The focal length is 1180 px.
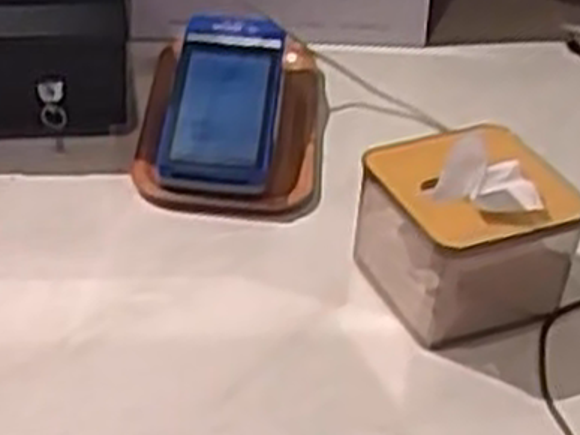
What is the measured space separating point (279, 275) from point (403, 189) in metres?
0.103

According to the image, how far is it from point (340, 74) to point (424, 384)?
358 mm

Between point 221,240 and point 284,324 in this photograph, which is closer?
point 284,324

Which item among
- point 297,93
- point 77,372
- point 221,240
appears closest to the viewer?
point 77,372

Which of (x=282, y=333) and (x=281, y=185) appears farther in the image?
(x=281, y=185)

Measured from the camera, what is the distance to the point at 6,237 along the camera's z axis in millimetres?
818

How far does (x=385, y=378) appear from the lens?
74.1cm

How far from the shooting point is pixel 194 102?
0.901 m

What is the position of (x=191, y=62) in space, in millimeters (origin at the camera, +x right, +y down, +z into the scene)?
(-79, -123, 942)

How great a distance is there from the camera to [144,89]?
3.323 feet

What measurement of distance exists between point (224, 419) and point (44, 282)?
170 millimetres

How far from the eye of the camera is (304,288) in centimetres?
79.9

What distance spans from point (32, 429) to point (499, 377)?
294 mm

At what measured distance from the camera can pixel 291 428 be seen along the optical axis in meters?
0.698

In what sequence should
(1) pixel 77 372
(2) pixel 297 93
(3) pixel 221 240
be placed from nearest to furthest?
1. (1) pixel 77 372
2. (3) pixel 221 240
3. (2) pixel 297 93

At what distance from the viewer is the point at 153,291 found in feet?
2.597

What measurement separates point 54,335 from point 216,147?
0.656ft

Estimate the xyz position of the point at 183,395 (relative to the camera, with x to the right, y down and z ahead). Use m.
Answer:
(-0.064, 0.107, 0.710)

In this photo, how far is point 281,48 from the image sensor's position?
3.128ft

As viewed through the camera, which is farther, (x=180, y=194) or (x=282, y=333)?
(x=180, y=194)

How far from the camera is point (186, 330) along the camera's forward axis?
0.765m

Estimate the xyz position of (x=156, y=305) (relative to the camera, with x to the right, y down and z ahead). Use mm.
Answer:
(-89, 58, 783)

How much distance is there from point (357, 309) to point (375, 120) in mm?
254
